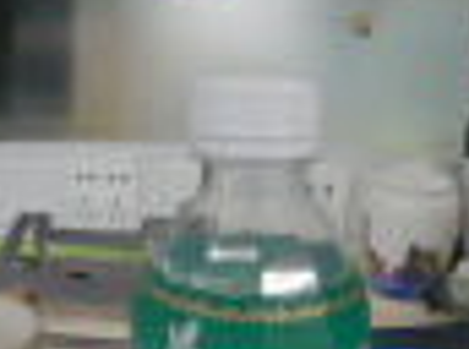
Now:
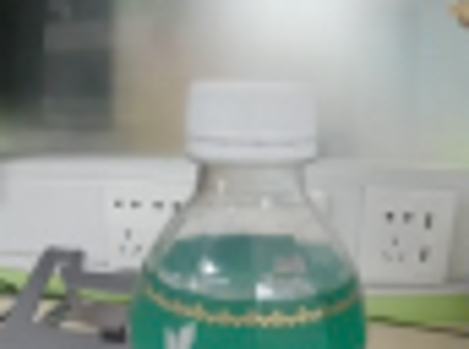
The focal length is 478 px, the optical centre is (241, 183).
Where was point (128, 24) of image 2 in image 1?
[87, 30]
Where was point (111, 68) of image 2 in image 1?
[72, 66]
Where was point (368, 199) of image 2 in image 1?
hidden
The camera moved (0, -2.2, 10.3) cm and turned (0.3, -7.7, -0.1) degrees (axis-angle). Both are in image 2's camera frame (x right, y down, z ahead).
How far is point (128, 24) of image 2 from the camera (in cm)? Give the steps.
Same point in image 1: (87, 30)
Lens distortion: too large to triangulate
Estimated depth ≈ 42.2 cm
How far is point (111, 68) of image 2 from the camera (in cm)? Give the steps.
Same point in image 1: (72, 66)
Lens distortion: too large to triangulate
Estimated depth ≈ 43.4 cm
